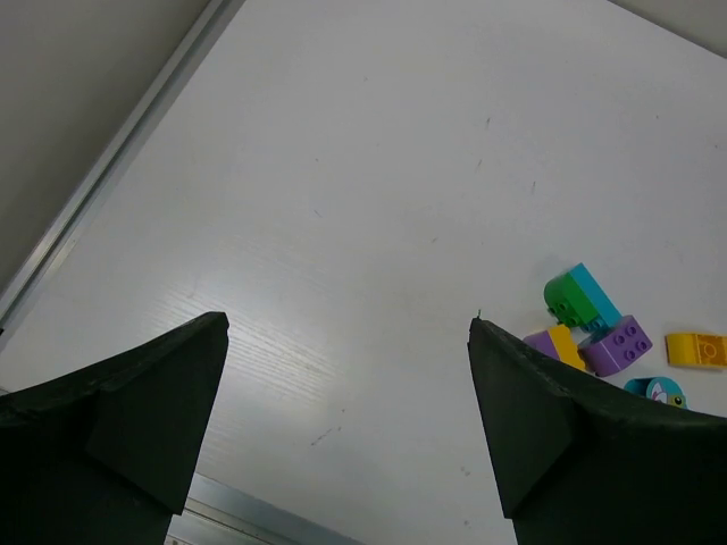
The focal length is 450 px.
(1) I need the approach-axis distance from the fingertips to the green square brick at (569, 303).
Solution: That'd be 16.0 cm.
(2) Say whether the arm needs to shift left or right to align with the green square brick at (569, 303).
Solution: Easy: right.
